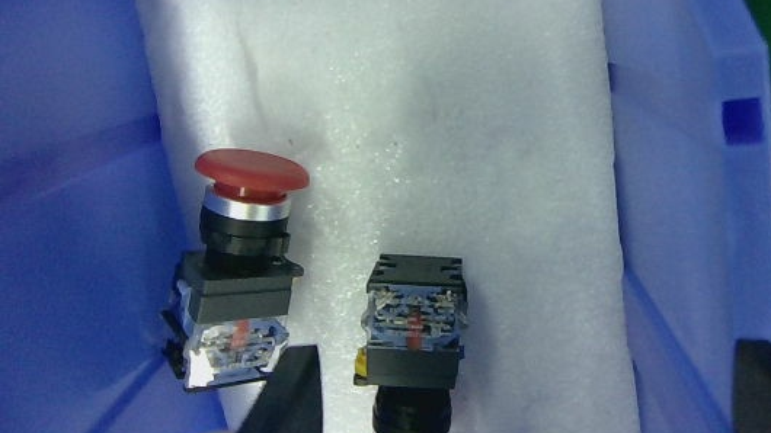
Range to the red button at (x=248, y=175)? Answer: That's 22cm.
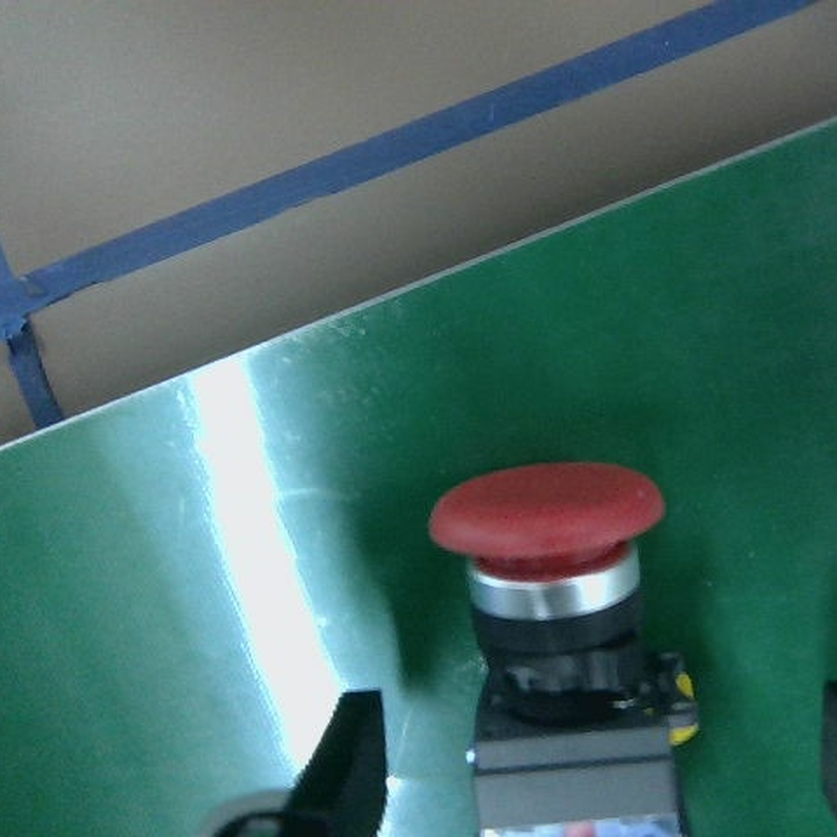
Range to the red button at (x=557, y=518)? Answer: That's 14cm.
